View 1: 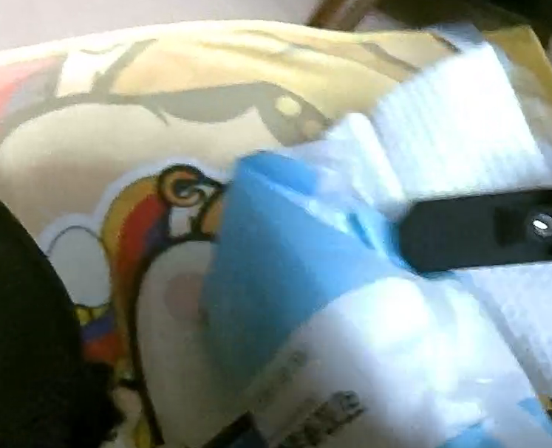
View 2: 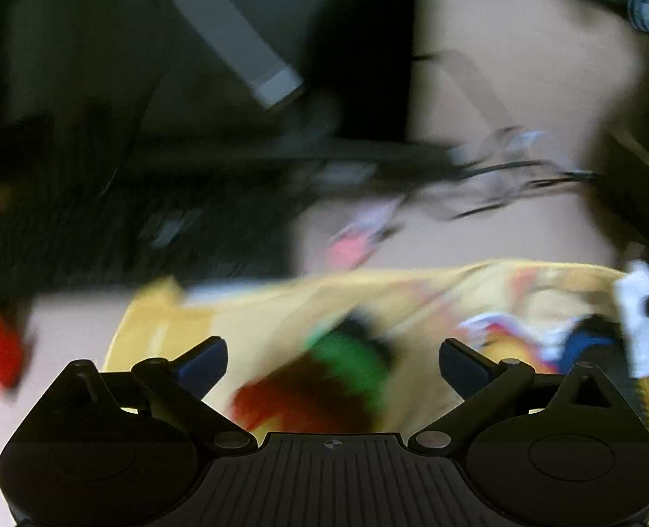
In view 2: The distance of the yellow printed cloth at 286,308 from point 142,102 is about 21.1 centimetres.
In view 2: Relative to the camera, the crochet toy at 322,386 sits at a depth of 17.2 centimetres.
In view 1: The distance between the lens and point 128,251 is 17.9 centimetres.
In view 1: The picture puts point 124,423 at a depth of 15.0 centimetres.
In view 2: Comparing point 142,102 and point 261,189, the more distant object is point 261,189.
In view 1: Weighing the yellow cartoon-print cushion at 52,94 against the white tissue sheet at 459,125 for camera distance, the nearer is the white tissue sheet.
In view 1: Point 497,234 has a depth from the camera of 12.5 centimetres.
